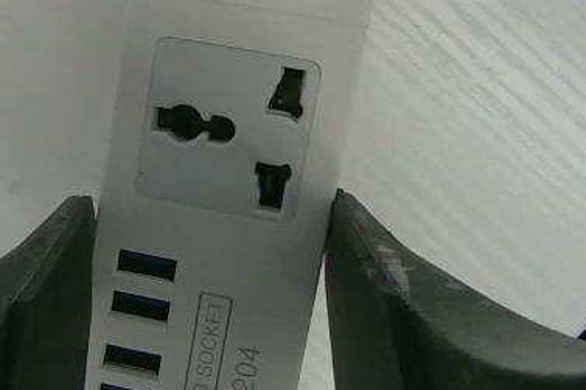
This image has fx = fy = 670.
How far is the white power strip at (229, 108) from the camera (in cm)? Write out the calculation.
Actual span ~ 4.6 cm
Endpoints: (119, 91), (345, 126)
Apparent span = sqrt((345 - 119)**2 + (126 - 91)**2) = 229 px
Depth = focal length * actual span / apparent span = 670 * 4.6 / 229 = 13.5 cm
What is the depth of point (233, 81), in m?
0.14
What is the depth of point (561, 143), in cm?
18.5
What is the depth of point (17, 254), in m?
0.11
